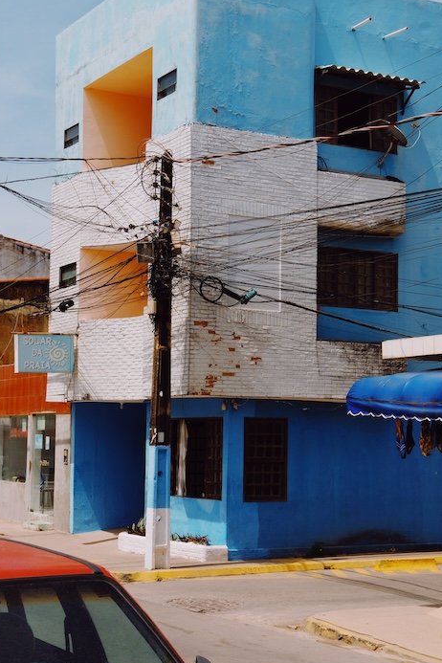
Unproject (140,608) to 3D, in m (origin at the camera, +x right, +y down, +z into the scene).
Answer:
(-0.34, 1.18, 4.37)

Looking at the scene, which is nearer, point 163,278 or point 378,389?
point 378,389

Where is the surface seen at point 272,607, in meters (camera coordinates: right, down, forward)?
(0.75, 4.06, 15.20)

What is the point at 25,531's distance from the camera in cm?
2546

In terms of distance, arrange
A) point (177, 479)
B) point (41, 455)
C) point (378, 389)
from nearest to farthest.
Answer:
1. point (378, 389)
2. point (177, 479)
3. point (41, 455)

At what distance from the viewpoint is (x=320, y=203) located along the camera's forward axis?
72.4 feet

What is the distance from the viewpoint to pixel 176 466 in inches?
867

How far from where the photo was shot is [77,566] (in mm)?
4299

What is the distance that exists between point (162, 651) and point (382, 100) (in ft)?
68.8

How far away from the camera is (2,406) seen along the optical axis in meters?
29.4

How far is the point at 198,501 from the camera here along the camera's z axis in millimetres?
21339

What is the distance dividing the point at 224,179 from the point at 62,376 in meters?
6.69

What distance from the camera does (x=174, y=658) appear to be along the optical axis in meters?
4.22

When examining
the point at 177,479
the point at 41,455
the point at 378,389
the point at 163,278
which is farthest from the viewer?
the point at 41,455

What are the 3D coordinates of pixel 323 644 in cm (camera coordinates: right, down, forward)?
(123, 375, 1236)

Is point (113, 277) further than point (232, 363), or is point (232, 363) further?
point (113, 277)

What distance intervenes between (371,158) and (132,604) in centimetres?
1992

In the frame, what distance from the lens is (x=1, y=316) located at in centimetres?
3587

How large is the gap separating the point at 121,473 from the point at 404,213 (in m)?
9.24

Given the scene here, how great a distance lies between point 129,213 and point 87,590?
18963 millimetres

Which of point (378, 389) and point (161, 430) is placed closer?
point (378, 389)

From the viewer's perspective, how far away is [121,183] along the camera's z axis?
76.2 feet

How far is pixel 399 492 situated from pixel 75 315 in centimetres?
857
